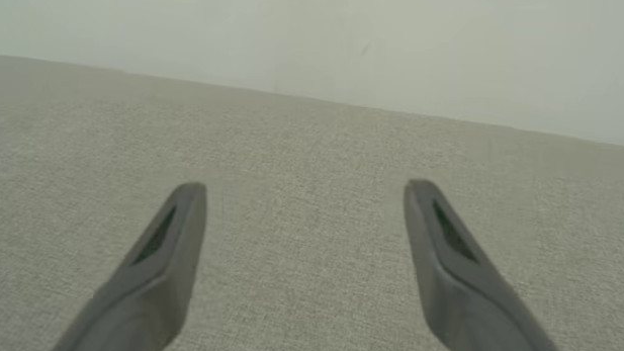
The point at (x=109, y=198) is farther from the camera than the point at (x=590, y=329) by 7.8 cm.
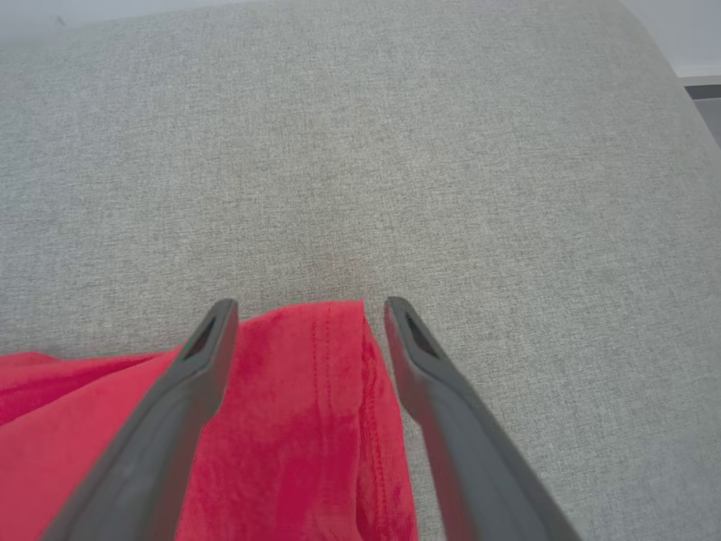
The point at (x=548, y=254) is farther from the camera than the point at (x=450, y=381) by 12.5 cm.
